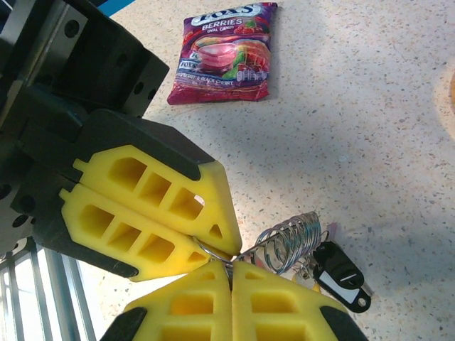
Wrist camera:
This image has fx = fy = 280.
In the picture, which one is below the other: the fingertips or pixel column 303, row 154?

the fingertips

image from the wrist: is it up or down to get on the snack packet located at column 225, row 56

up

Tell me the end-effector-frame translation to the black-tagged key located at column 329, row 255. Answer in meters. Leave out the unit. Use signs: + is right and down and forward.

(+0.082, +0.091, +0.109)

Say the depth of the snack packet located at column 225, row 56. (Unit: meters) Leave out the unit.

0.337

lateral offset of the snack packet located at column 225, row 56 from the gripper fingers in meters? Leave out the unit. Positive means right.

-0.007

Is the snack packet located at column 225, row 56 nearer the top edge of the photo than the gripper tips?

yes

